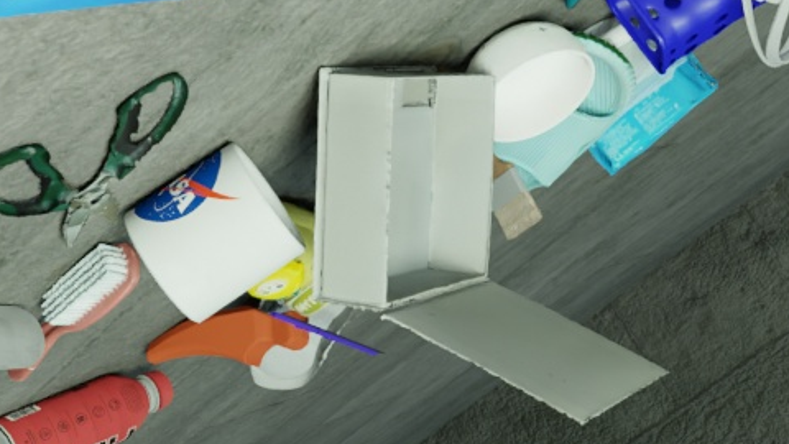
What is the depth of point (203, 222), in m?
1.017
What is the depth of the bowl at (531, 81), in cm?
119.7
